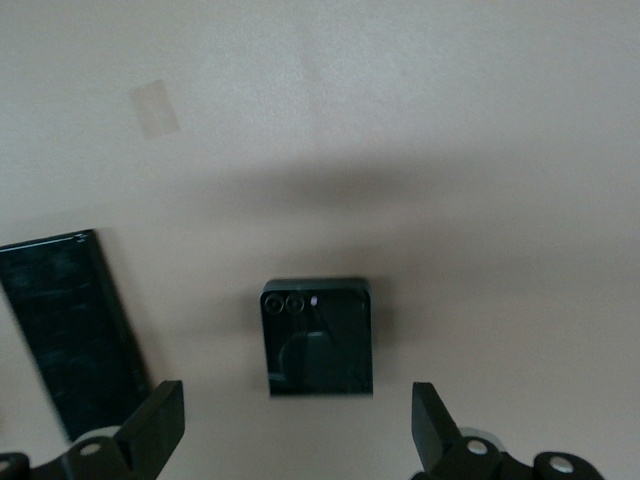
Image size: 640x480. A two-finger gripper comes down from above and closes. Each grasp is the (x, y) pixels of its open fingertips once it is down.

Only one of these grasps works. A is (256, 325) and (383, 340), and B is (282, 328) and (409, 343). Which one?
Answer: A

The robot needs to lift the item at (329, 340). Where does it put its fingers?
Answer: [[253, 331], [386, 327]]

